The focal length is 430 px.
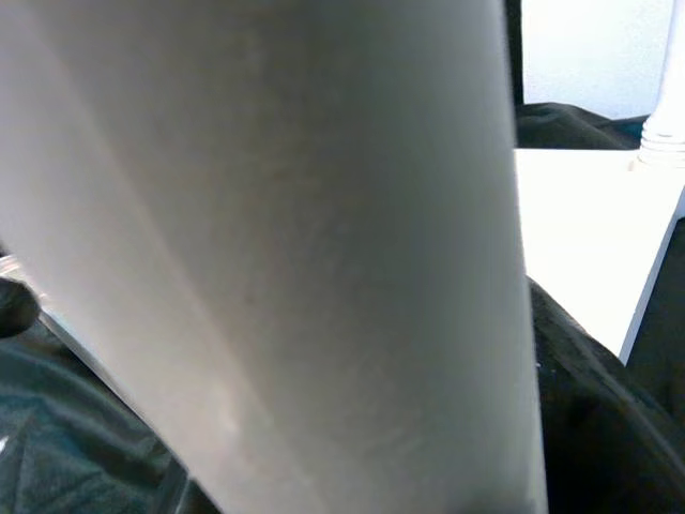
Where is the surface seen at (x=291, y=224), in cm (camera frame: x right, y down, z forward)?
(-0.5, -0.3, 4.4)

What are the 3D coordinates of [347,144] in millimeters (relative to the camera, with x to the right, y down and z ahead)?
(0, -11, 43)

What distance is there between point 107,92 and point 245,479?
54 mm

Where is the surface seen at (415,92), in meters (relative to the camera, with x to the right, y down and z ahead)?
(0.007, -0.016, 0.043)

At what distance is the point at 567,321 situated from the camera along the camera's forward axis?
0.231ft

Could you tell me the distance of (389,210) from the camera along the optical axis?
46mm

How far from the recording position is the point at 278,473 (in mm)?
59

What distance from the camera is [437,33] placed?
4.2 cm

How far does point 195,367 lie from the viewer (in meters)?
0.055

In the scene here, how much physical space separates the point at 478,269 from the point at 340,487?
3.5 centimetres

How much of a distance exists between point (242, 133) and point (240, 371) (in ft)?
0.091

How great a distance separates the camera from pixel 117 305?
0.055 meters

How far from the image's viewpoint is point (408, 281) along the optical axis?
0.048 metres

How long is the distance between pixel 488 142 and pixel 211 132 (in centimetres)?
2.9

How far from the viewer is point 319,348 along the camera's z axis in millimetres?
50

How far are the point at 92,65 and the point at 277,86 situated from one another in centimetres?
1.7

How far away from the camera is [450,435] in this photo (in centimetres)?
5.6

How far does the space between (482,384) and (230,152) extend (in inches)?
1.63
